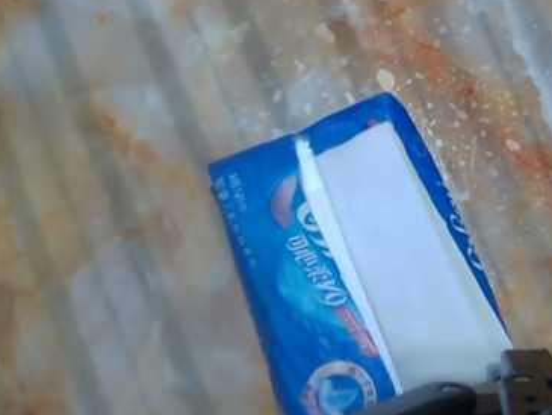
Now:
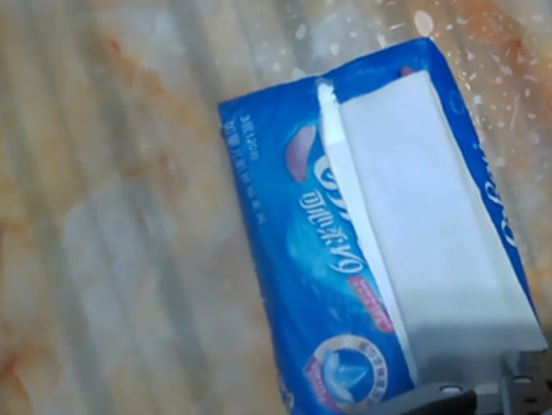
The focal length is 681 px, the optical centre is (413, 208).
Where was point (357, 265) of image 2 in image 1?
[342, 297]
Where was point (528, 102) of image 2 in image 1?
[484, 141]
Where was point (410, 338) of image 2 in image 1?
[394, 360]
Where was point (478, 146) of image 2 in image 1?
[442, 183]
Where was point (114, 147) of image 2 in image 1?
[113, 212]
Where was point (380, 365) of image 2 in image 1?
[369, 386]
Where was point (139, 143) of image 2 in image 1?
[137, 206]
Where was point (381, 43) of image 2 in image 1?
[350, 100]
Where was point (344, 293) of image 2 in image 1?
[331, 323]
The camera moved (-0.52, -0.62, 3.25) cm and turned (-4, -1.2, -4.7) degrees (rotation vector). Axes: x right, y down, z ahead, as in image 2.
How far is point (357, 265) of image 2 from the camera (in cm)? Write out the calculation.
Match in image 1: (342, 297)
Lens distortion: small
With the camera's turn undone = (342, 297) rotated by (4, 1.2, 4.7) degrees = (352, 243)
Parallax in y = 243 - 265 = -22 px
Pixels from centre = 243 - 208 = 35 px
Depth = (focal length · move down - pixels from centre · move ahead) / parallax = (681 · (-0.62) - 35 · 3.25) / (-22) = (-422.22 - 113.75) / (-22) = -535.97 / (-22) = 24.4 cm
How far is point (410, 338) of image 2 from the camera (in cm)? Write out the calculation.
Match in image 1: (394, 360)
Lens distortion: small
With the camera's turn undone = (394, 360) rotated by (4, 1.2, 4.7) degrees = (398, 309)
Parallax in y = 309 - 338 = -29 px
Pixels from centre = 309 - 208 = 101 px
Depth = (focal length · move down - pixels from centre · move ahead) / parallax = (681 · (-0.62) - 101 · 3.25) / (-29) = (-422.22 - 328.25) / (-29) = -750.47 / (-29) = 25.9 cm
